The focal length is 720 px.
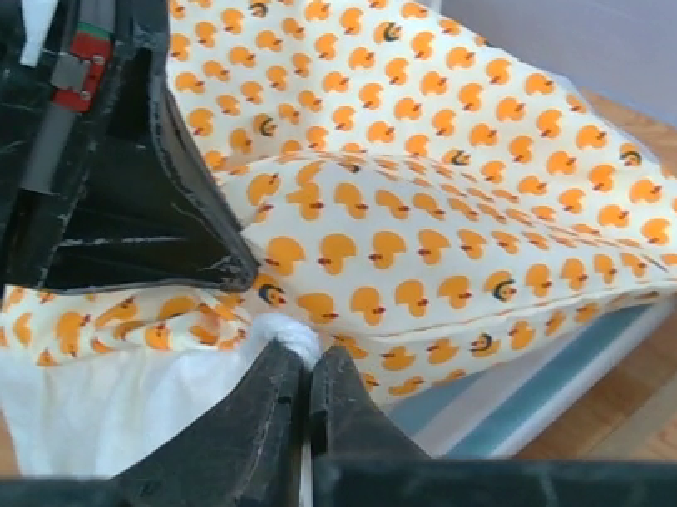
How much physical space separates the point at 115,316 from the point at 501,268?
7.09 inches

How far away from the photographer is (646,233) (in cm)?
39.6

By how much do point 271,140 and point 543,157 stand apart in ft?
0.53

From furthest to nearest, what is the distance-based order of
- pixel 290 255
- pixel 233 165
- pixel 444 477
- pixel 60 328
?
pixel 233 165, pixel 60 328, pixel 290 255, pixel 444 477

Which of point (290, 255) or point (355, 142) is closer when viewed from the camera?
point (290, 255)

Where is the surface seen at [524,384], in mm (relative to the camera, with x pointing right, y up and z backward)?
(106, -75, -403)

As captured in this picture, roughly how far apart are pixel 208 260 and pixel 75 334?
107 millimetres

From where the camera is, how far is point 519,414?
392 mm

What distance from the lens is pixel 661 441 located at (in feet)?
1.59

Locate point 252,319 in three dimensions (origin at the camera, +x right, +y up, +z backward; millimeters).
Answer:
(-35, -27, -289)

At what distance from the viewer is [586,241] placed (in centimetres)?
38.0

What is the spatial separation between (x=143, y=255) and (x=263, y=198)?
8.3cm

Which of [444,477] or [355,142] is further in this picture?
[355,142]

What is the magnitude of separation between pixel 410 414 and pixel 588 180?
0.17m

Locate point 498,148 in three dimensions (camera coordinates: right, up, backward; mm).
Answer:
(95, 62, -427)

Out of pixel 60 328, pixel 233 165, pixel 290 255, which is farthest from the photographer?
pixel 233 165

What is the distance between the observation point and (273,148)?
0.43 meters

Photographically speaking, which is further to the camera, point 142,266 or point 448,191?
point 448,191

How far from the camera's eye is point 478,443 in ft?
1.26

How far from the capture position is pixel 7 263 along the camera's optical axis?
204 mm

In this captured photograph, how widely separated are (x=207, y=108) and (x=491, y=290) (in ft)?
0.63

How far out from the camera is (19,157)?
6.67 inches

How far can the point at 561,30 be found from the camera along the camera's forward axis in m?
0.61
